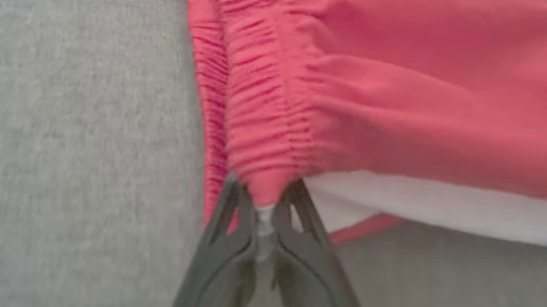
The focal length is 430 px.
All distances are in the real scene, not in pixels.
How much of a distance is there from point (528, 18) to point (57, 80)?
0.193m

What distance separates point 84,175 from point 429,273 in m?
0.112

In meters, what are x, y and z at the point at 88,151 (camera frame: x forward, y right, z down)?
(0.128, -0.056, -0.001)

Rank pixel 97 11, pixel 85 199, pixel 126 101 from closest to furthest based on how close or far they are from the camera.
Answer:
pixel 85 199 < pixel 126 101 < pixel 97 11

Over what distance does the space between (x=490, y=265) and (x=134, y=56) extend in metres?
0.147

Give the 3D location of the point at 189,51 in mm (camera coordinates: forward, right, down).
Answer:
(165, -33, -40)

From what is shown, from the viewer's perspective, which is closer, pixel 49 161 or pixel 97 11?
pixel 49 161

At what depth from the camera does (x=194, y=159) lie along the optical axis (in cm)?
13.8

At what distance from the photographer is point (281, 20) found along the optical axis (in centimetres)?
13.6

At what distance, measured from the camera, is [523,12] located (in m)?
0.186

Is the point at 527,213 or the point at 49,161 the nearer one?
the point at 49,161

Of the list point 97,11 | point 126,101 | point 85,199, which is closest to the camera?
point 85,199

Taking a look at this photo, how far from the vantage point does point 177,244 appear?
121mm

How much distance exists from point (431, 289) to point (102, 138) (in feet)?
0.374

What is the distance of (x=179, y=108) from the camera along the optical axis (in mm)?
148

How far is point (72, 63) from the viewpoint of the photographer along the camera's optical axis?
0.146 meters

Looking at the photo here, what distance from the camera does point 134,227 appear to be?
12.0 centimetres

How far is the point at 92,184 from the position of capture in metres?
0.123

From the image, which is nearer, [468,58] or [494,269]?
[494,269]

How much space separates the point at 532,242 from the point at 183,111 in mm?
130

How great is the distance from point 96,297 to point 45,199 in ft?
0.102

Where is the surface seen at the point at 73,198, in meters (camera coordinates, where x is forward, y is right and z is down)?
(0.119, -0.056, 0.013)

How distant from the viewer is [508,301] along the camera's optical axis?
14.6 centimetres
